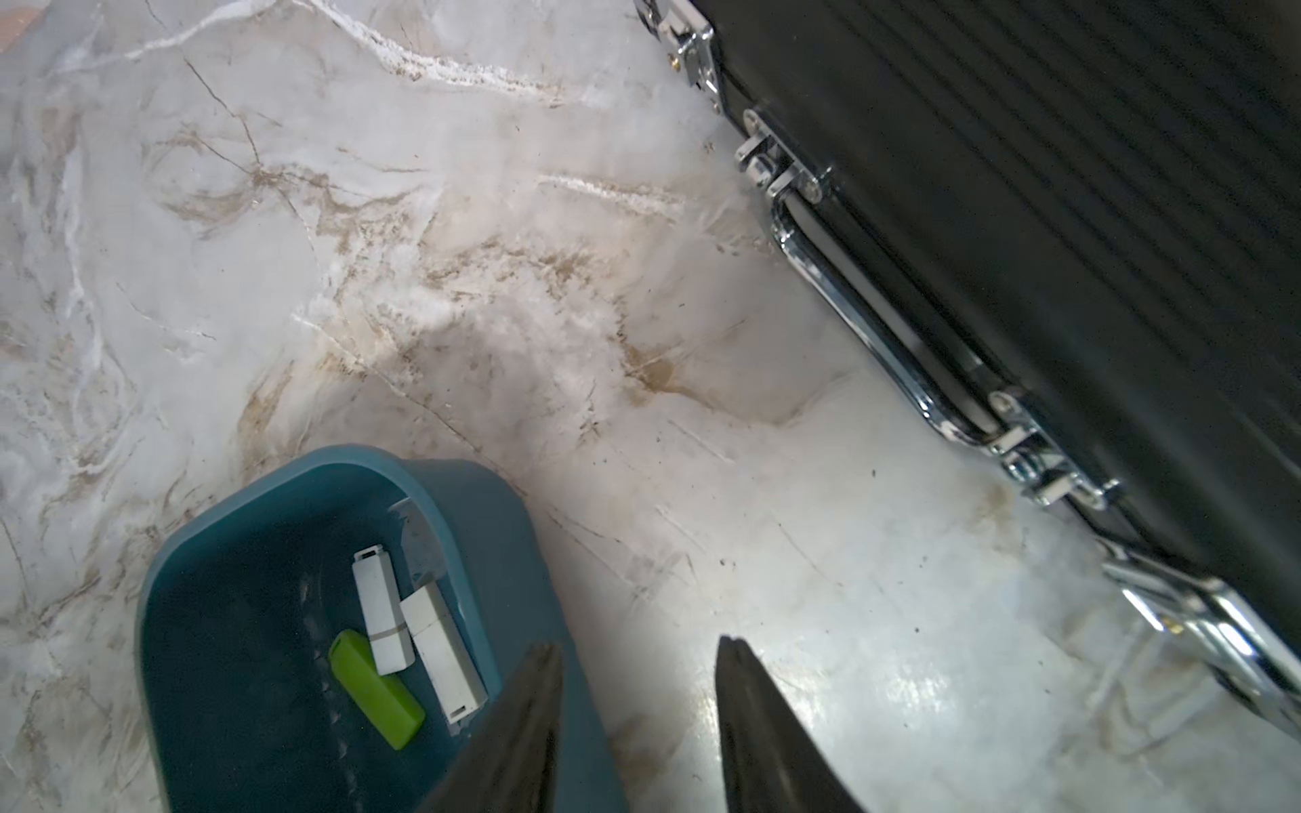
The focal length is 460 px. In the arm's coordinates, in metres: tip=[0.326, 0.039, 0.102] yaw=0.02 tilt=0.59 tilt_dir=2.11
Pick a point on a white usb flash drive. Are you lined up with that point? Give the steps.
White usb flash drive: pixel (373, 568)
Going straight down, the gripper lands at: (716, 553)
Offset right in the image ≈ -0.160 m
Offset up in the image ≈ -0.018 m
Image right, in the arm's axes = (cos(yaw), sin(yaw)) = (cos(0.02), sin(0.02)) = (1.000, 0.020)
Image up, in the arm's axes = (-sin(yaw), cos(yaw)) = (-0.020, 1.000)
Move = offset right × image right + offset up × image up = -0.160 × (1.000, 0.020) + (-0.018) × (-0.020, 1.000) = (-0.160, -0.021) m
New position = tip + move = (0.326, 0.039) + (-0.160, -0.021) = (0.166, 0.018) m
Distance to move = √((-0.160)² + (-0.021)²) = 0.161 m
Lined up (within 0.02 m)? 0.161 ≥ 0.02, so no
